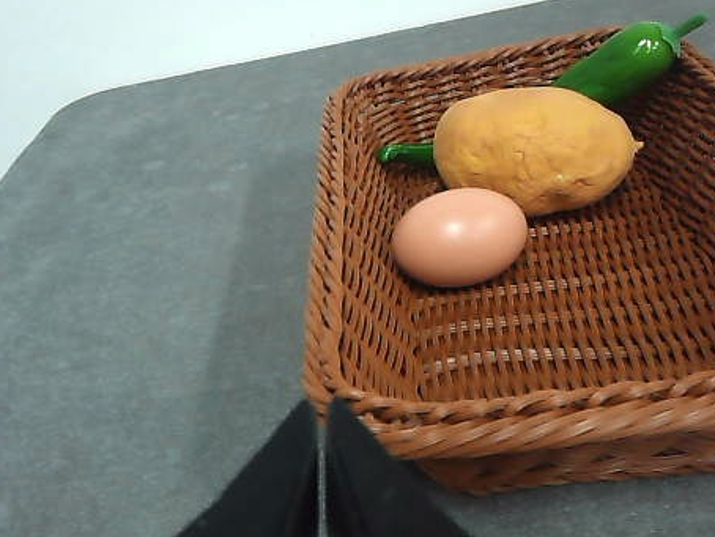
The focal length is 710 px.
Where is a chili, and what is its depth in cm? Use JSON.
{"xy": [618, 63], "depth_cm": 36.7}
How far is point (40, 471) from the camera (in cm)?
29.7
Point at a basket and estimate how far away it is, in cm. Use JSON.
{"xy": [545, 421], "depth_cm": 18.9}
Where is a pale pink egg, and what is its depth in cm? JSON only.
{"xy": [460, 237], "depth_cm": 30.1}
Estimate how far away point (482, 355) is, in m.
0.287
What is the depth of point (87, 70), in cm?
71.5
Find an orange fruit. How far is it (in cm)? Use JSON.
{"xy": [536, 148], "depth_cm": 32.4}
